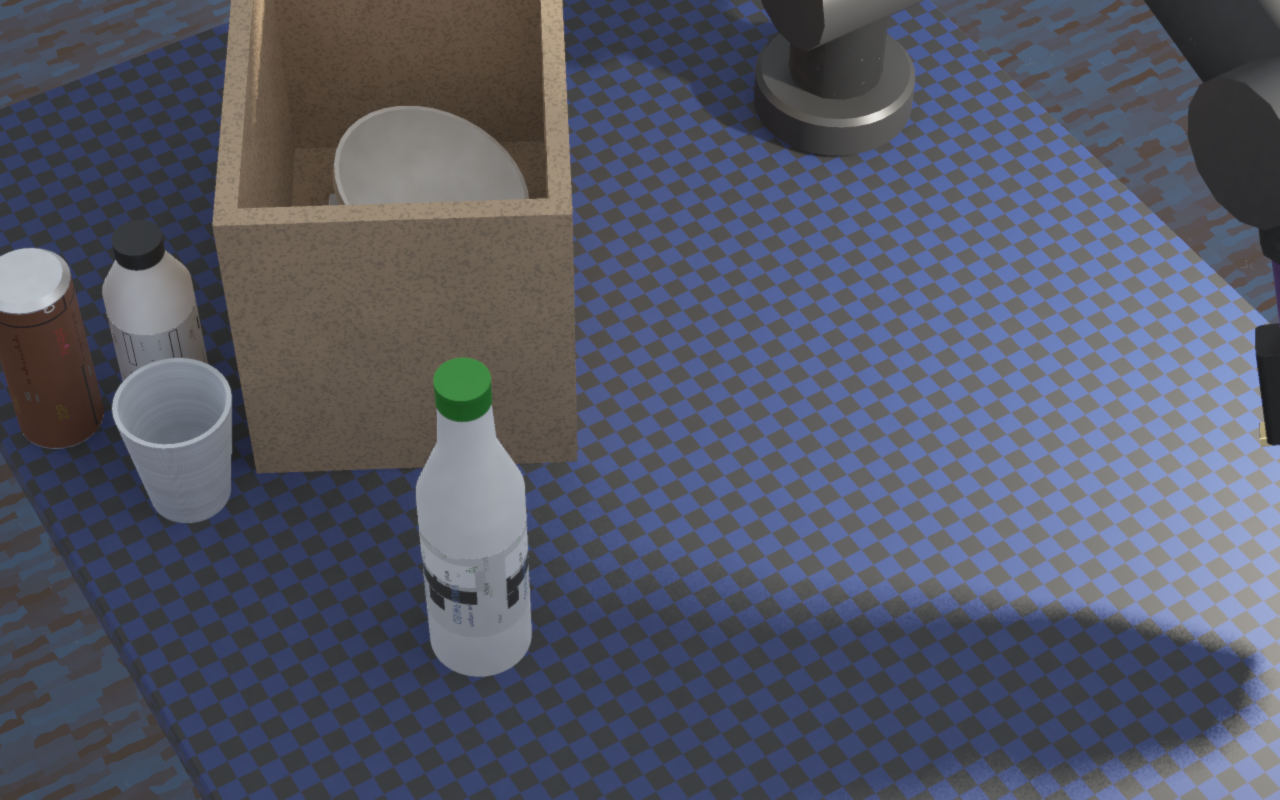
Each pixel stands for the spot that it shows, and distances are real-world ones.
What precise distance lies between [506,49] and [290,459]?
329mm

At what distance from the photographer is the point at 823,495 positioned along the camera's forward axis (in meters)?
1.528

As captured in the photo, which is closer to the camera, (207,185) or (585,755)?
(585,755)

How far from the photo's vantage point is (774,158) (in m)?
1.721

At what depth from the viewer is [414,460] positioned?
5.035 feet

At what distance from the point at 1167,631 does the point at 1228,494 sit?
116mm

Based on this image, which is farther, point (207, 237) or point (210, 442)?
point (207, 237)

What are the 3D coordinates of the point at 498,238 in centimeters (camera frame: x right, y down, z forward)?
(-8.0, -9.1, 138.8)

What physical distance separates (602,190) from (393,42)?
0.175m

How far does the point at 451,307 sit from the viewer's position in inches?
56.28

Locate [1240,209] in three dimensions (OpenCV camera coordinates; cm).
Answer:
(31.9, -10.1, 130.8)

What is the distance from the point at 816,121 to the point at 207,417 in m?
0.476

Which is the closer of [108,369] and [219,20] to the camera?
[108,369]

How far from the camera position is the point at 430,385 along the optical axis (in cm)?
148.1

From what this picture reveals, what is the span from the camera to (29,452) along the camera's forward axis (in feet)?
5.072

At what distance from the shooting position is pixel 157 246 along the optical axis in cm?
146.8

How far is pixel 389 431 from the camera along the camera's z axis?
1.512 meters

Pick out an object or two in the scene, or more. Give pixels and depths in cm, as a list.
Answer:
- cup (173, 417): 151.1 cm
- bottle (150, 301): 148.3 cm
